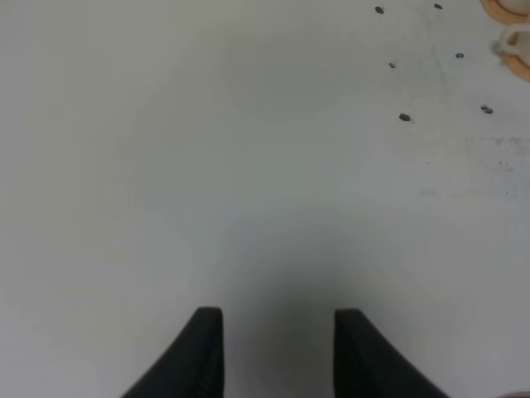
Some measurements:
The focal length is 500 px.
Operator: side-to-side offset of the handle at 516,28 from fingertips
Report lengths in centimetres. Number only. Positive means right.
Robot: +20.8
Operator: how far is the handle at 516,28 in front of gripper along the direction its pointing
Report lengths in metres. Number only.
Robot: 0.349
